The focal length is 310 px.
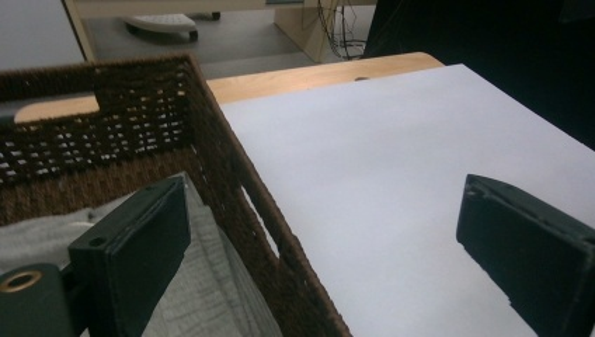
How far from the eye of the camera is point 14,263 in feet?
0.727

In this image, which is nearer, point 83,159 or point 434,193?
point 83,159

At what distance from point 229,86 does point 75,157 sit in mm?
269

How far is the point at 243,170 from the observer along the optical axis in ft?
0.708

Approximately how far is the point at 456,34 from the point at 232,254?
1468 mm

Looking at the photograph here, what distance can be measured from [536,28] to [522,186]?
0.932 m

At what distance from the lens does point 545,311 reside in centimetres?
6.8

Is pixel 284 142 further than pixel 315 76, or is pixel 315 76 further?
pixel 315 76

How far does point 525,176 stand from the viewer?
1.444 ft

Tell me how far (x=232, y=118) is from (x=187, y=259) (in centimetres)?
23.7

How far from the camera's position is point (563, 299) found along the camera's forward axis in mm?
64

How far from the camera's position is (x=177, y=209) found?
0.084 m

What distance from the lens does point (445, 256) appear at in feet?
1.081

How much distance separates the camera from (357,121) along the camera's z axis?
0.472 metres

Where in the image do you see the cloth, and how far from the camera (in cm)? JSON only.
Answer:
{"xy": [204, 295], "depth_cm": 22.6}

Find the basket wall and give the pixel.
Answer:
[239, 190]

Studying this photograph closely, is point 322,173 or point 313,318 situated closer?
point 313,318

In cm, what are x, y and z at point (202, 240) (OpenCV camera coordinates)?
(-8.1, 6.2, 26.0)

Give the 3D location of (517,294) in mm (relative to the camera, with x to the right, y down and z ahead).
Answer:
(54, 31, 74)
